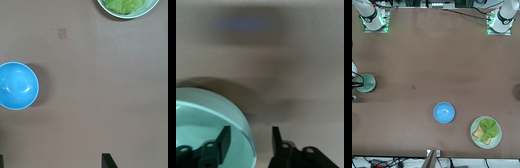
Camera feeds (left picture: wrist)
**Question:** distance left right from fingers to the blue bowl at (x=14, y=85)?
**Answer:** 14.1 cm to the left

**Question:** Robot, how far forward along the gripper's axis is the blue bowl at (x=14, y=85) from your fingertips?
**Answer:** 34.5 cm

